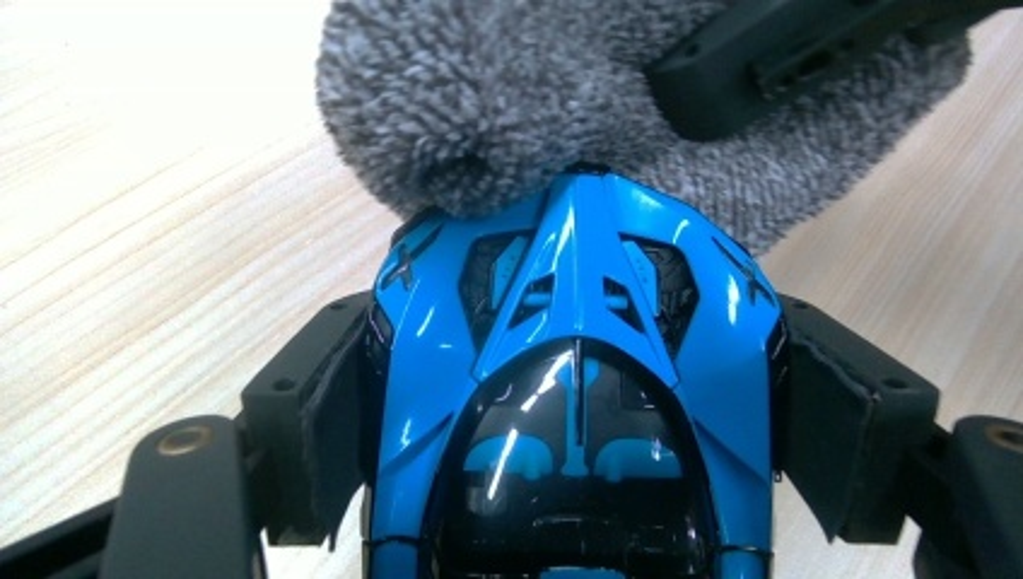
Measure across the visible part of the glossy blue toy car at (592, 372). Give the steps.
Physical size ≈ 5.7 cm
Edge pixels: (370, 372), (778, 372)
Size in the image = 778 − 370 = 408 px
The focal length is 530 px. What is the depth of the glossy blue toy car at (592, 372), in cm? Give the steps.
Depth = focal length × physical size ÷ size in the image = 530 × 5.7 ÷ 408 = 7.4 cm
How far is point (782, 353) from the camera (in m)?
0.07
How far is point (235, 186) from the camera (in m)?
0.20
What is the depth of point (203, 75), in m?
0.22
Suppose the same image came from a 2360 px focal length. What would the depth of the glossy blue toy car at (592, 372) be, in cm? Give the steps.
Depth = focal length × physical size ÷ size in the image = 2360 × 5.7 ÷ 408 = 33.0 cm
